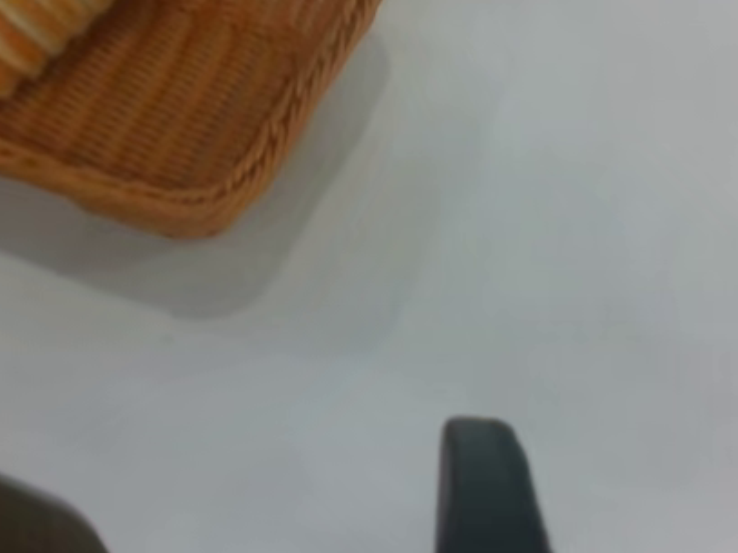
(1) How far into the scene is the basket at x=254, y=144, counting from the camera? Use a full sentence.
Solution: The range from the camera to the basket at x=254, y=144 is 440 millimetres.
(2) what depth is the spot at pixel x=579, y=320 at
Use a full sentence.
Solution: Along the camera's viewing axis, the spot at pixel x=579, y=320 is 526 millimetres out.
(3) For the spot at pixel x=408, y=499 and the spot at pixel x=637, y=48, whose distance to the camera is larger? Use a full sentence.
Solution: Between the spot at pixel x=408, y=499 and the spot at pixel x=637, y=48, the object deeper in the scene is the spot at pixel x=637, y=48.
